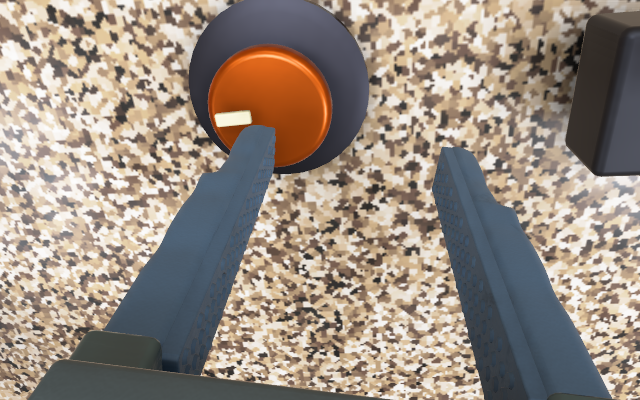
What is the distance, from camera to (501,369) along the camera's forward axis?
0.288ft

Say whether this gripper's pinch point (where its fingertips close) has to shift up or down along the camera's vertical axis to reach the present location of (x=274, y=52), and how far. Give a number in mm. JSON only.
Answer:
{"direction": "up", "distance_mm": 47}

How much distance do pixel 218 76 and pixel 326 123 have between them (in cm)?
5.1

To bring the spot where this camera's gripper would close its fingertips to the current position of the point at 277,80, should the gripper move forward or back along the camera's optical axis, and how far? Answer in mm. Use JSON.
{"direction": "forward", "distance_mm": 38}

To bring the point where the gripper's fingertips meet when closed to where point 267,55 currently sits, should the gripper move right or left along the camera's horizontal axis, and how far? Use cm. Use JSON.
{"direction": "left", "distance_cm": 3.4}

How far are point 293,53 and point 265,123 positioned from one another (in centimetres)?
3.3

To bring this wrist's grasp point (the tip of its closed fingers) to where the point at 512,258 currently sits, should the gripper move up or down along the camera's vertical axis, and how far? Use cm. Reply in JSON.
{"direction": "down", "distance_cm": 2.7}

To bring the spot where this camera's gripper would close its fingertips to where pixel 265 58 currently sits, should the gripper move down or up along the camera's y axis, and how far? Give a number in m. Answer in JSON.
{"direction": "up", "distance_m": 0.045}

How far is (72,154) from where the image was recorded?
0.271 metres

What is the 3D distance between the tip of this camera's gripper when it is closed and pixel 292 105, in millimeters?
57

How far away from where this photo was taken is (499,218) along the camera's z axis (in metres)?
0.123

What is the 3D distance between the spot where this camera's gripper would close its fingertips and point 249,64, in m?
0.070

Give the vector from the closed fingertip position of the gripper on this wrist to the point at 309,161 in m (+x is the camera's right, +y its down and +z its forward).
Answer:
(-0.018, -0.006, 0.087)

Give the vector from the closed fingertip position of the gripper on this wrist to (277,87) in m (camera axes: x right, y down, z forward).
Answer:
(-0.031, -0.034, 0.040)

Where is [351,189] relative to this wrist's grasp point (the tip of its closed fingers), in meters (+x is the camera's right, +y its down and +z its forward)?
(0.005, 0.009, 0.102)

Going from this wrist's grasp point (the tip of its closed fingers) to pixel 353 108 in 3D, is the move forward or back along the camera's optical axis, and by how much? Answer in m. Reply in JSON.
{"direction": "forward", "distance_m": 0.071}

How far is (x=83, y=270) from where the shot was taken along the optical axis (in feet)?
1.026

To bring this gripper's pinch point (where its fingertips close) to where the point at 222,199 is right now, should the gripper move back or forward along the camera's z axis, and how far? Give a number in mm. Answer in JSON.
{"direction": "back", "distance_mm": 48}

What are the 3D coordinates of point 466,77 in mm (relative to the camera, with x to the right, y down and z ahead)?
(71, -60, 235)

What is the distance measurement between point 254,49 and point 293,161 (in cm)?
5.3
